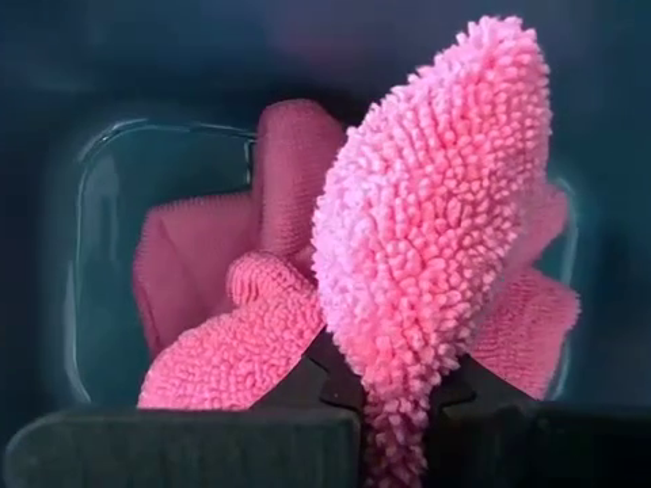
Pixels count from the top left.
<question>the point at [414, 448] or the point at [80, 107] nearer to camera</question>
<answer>The point at [414, 448]</answer>
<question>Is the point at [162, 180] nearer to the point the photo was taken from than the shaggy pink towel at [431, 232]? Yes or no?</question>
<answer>No</answer>
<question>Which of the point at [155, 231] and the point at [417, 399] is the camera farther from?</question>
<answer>The point at [155, 231]</answer>
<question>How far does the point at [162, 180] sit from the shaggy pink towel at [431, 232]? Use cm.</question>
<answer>14.5 centimetres</answer>
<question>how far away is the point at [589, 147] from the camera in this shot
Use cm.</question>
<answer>15.9 centimetres</answer>
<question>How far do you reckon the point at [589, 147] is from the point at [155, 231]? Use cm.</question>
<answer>17.2 centimetres</answer>
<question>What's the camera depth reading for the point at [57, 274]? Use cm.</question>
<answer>18.8 centimetres</answer>
